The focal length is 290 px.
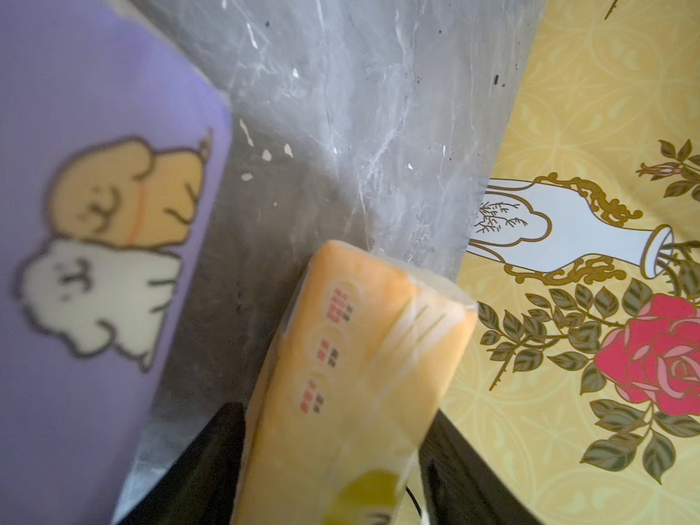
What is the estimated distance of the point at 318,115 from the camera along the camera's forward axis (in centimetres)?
14.7

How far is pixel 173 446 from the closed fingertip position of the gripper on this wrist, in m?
0.081

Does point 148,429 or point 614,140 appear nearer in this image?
point 148,429

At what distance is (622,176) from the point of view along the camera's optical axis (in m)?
0.429

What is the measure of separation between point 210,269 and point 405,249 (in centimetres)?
18.5

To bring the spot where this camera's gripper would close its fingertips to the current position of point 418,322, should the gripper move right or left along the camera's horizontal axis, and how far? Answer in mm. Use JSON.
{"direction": "right", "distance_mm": 26}

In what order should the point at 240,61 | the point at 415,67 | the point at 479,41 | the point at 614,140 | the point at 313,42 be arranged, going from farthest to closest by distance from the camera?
the point at 614,140
the point at 479,41
the point at 415,67
the point at 313,42
the point at 240,61

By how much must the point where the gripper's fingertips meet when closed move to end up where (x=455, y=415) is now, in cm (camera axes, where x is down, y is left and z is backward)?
(16.9, -16.6, -37.2)

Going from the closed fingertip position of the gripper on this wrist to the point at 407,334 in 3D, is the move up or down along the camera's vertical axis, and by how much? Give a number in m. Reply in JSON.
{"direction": "up", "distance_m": 0.030}

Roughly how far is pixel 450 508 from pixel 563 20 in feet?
2.259

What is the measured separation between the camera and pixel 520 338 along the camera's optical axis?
1.467ft

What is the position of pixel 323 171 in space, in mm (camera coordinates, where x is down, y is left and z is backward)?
(-47, 15, -160)

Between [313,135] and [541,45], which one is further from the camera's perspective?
[541,45]

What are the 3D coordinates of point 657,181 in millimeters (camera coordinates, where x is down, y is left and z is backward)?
(-98, -394, -411)

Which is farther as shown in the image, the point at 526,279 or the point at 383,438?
the point at 526,279

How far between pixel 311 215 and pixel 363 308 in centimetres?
9.1

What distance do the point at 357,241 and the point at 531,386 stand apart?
0.375 metres

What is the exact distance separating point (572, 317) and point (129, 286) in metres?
0.509

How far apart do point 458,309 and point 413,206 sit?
0.627ft

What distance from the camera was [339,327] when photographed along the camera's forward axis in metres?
0.081

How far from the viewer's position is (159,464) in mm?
122

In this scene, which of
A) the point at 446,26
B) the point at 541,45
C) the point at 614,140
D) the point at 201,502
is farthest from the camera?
the point at 541,45

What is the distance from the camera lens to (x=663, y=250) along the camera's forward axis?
0.395 m

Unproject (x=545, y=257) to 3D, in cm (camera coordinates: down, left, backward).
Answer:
(-0.7, -28.2, -45.2)

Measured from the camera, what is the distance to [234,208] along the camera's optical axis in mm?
122

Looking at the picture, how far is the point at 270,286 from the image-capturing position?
0.490 feet

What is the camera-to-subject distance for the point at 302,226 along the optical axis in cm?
15.7
